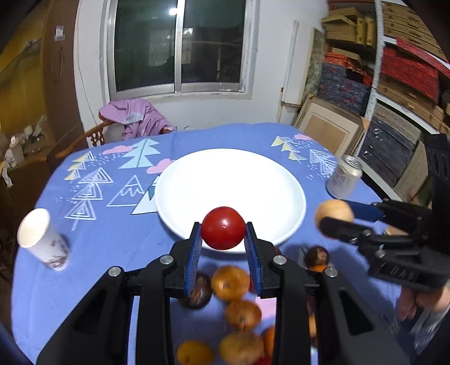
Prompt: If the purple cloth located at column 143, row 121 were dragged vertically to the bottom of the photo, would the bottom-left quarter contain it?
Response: yes

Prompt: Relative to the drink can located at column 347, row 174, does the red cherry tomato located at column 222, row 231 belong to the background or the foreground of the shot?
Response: the foreground

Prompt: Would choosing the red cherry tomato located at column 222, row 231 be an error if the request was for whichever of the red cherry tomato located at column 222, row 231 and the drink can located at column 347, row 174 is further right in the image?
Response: yes

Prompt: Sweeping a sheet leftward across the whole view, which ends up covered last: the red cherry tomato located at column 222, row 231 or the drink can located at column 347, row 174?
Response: the red cherry tomato

